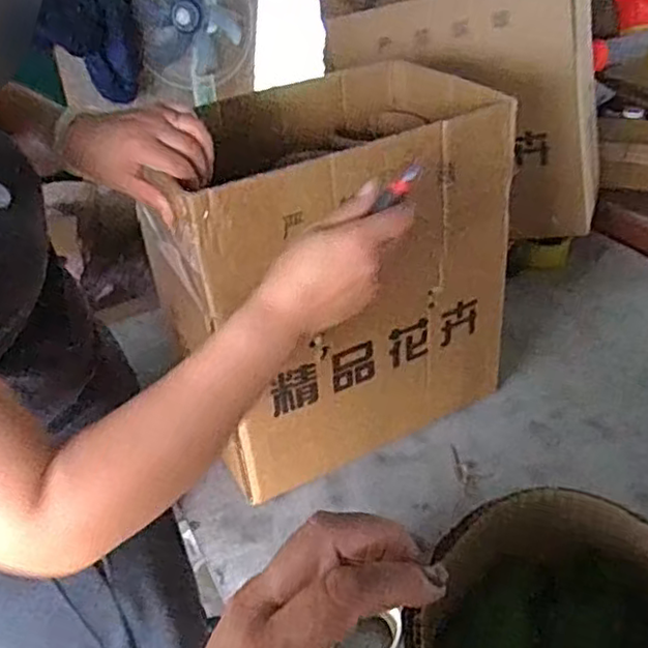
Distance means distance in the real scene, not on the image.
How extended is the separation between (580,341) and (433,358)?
318 mm

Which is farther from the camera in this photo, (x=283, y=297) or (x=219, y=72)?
(x=219, y=72)

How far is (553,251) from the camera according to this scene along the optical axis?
120.6 centimetres

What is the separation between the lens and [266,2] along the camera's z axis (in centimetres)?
248.7

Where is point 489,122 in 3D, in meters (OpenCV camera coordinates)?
(0.176, -0.215, 0.724)

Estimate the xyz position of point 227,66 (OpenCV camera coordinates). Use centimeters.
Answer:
(-30.4, -80.9, 213.4)

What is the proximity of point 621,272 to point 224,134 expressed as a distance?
0.75m

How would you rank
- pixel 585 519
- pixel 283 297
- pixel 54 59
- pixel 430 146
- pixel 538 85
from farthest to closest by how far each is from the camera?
pixel 54 59
pixel 538 85
pixel 430 146
pixel 283 297
pixel 585 519

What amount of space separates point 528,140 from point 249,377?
0.75 m

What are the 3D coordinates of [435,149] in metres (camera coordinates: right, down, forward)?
(0.117, -0.183, 0.712)

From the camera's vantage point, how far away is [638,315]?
1.09 meters

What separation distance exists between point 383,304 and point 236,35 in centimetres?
155.1

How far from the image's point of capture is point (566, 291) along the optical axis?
1.17 metres

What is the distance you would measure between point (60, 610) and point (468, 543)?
0.57 meters

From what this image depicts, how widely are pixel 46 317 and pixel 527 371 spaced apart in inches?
26.66

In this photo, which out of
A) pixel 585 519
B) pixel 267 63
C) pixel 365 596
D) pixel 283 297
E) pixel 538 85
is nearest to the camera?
pixel 365 596

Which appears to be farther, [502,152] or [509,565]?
[502,152]

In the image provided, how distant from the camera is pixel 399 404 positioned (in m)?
0.89

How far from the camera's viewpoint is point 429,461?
0.90m

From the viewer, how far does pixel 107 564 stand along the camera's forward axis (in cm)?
73.2

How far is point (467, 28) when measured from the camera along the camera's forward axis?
1022 millimetres

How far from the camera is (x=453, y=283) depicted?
2.707 ft

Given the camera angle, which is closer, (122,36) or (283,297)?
(283,297)
